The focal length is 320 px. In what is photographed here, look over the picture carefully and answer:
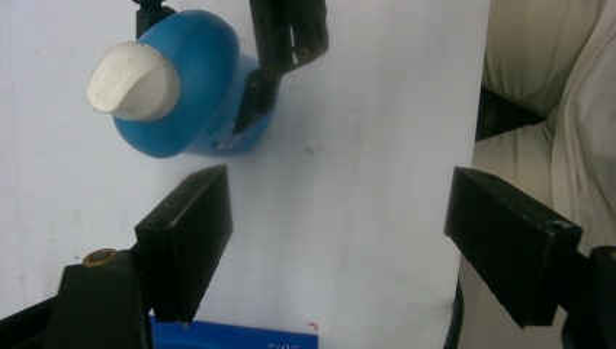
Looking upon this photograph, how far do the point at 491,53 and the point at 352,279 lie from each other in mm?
368

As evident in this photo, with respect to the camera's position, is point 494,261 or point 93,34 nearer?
point 494,261

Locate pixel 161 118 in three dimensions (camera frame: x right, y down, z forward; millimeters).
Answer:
(-67, -26, 146)

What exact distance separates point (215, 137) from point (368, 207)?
18.7cm

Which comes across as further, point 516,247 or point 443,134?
point 443,134

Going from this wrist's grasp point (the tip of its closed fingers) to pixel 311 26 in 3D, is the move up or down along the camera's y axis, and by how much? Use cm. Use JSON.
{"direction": "up", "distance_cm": 7.8}

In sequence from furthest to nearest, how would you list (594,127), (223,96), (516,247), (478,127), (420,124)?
1. (478,127)
2. (594,127)
3. (420,124)
4. (223,96)
5. (516,247)

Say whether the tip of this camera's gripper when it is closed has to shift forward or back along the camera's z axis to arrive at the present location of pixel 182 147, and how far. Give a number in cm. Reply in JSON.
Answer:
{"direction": "forward", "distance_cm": 4.9}

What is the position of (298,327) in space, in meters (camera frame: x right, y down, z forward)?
(-0.009, 0.166, 0.338)

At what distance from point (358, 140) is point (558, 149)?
0.307 meters

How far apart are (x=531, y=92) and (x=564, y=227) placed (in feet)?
1.608

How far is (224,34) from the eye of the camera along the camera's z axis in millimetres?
163

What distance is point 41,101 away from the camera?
326 mm

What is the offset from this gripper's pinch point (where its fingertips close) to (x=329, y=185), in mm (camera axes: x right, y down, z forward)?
(12, 5, 208)

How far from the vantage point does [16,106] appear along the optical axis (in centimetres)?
32.8

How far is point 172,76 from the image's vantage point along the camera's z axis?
138 mm

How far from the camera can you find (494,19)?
42.0cm

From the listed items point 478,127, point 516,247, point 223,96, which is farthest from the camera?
point 478,127

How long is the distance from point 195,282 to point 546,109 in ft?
1.846

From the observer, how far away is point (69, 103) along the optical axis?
325 millimetres

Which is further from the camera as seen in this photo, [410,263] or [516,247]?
[410,263]

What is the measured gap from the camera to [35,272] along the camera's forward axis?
345mm

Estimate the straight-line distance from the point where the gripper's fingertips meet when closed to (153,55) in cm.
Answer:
9.4

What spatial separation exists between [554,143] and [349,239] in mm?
330

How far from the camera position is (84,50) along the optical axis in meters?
0.319

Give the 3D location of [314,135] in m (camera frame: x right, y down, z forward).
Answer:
(0.008, -0.038, 0.317)

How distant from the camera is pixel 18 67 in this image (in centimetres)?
32.4
